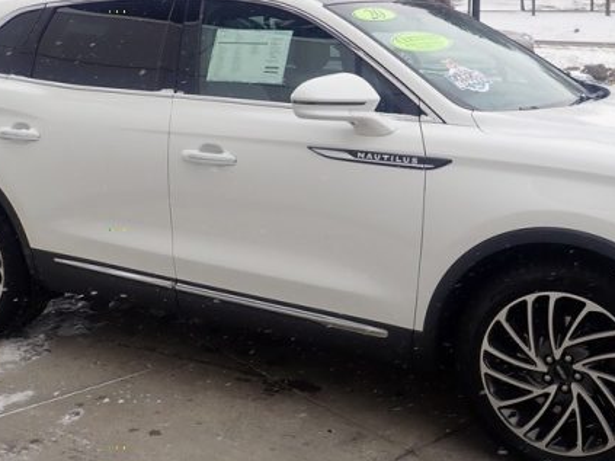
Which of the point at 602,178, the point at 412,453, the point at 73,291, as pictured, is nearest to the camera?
the point at 602,178

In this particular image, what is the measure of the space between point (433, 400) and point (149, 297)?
1288mm

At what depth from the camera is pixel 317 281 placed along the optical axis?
3.34m

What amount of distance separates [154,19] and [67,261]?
3.79ft

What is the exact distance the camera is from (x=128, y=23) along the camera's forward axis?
3953 millimetres

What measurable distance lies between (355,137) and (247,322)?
925mm

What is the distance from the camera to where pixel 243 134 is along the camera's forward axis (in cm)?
346

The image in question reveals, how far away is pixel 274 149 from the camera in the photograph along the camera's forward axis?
3.37 m

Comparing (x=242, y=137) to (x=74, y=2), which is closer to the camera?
(x=242, y=137)

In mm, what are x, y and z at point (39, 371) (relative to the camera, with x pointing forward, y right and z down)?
(4140, -1181, 619)

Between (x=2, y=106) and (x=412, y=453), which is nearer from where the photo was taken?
(x=412, y=453)

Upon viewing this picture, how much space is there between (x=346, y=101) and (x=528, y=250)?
0.80 m

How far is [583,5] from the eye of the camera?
174ft

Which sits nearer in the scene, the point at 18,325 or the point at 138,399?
the point at 138,399

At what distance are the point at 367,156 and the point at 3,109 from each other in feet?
6.47

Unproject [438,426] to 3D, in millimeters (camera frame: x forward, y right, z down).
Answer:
(3464, 512, 761)

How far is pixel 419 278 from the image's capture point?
3.10m

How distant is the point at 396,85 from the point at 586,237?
0.92 metres

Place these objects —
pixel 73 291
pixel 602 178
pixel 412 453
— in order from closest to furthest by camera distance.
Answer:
pixel 602 178 < pixel 412 453 < pixel 73 291

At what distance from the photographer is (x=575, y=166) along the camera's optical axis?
279 cm

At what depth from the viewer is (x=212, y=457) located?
3.30 m

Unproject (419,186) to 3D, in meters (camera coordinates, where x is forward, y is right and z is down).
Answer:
(3.05, 0.39, -0.15)

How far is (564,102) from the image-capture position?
3.53 m
